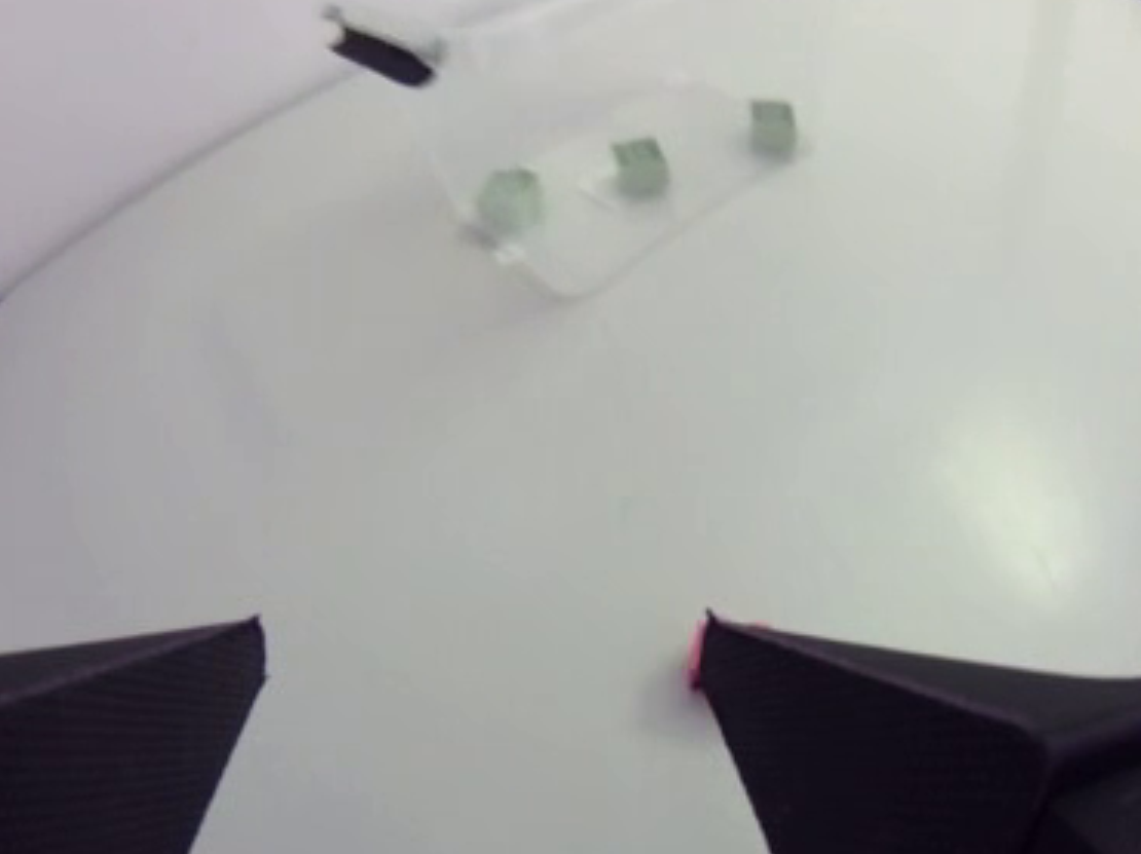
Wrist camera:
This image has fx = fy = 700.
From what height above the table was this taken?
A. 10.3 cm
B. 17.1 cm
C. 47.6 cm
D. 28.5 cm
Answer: D.
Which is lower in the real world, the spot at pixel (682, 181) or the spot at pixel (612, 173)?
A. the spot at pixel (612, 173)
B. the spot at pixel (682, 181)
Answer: B.
